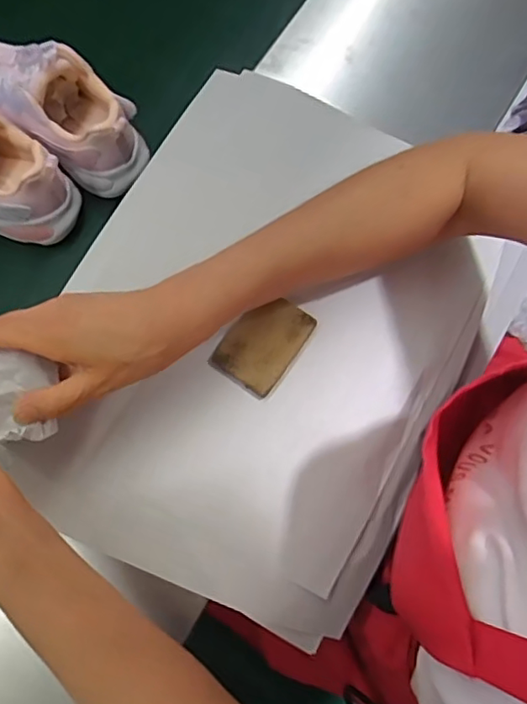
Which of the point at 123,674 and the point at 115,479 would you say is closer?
the point at 123,674

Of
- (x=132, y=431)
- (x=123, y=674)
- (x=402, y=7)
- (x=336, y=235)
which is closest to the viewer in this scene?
(x=123, y=674)

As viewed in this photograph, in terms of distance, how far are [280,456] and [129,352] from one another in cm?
14.6

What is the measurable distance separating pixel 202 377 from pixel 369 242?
15.3 cm

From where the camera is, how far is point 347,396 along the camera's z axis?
1.474ft

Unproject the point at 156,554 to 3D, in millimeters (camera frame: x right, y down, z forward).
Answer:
(-76, 143, 391)

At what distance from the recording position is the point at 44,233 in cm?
52.2

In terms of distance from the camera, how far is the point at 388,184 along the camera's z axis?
388 millimetres

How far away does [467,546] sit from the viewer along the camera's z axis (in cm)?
30.8

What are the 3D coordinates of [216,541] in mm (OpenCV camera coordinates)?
(-35, 135, 401)

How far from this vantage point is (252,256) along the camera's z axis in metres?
0.372

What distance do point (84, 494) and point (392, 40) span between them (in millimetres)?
526

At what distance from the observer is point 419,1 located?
24.49 inches

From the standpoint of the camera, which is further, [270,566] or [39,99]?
[39,99]

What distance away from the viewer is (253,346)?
1.424ft

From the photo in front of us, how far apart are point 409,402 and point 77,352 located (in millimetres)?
257

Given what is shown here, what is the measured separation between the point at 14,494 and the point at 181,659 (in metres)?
0.145

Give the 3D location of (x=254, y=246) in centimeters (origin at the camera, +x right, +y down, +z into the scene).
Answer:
(-0.8, -6.8, 37.7)

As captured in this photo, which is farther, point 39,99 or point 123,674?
point 39,99

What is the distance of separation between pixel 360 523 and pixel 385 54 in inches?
18.13

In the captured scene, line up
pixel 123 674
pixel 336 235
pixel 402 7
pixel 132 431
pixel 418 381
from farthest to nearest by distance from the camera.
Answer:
pixel 402 7 → pixel 418 381 → pixel 132 431 → pixel 336 235 → pixel 123 674

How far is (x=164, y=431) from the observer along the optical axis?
41.9cm

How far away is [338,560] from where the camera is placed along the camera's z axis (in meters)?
0.421
